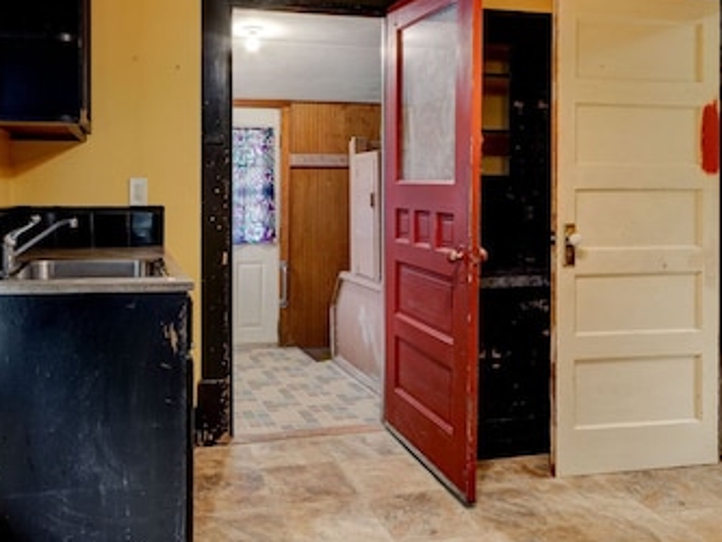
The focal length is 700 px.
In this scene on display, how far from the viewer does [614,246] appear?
291 centimetres

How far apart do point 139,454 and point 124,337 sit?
30 cm

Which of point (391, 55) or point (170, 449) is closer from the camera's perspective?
point (170, 449)

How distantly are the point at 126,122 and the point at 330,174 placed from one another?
313cm

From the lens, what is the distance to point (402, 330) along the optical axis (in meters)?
3.11

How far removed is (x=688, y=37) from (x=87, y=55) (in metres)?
2.41

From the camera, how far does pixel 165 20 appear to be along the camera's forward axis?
2866 millimetres

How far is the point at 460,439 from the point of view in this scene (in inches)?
103

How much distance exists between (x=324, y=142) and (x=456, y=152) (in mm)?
3428

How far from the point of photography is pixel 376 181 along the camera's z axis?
16.2ft

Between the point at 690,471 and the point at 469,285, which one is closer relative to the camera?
the point at 469,285

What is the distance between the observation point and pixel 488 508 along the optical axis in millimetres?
2621

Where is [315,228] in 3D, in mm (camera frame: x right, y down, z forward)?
(-395, -371, 5930)

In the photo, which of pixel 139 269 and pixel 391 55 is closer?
pixel 139 269

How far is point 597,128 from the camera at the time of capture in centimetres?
285

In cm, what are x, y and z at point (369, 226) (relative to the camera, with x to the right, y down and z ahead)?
(5, -33, 504)

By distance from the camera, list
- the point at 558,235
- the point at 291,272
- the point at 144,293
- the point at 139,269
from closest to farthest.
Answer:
the point at 144,293, the point at 139,269, the point at 558,235, the point at 291,272

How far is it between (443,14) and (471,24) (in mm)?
292

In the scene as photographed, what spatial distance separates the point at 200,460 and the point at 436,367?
107 centimetres

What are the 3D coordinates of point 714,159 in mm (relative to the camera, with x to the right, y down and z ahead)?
(1460, -471, 2964)

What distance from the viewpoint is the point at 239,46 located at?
173 inches

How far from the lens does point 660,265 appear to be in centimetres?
295

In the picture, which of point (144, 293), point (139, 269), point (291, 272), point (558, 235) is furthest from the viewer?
point (291, 272)
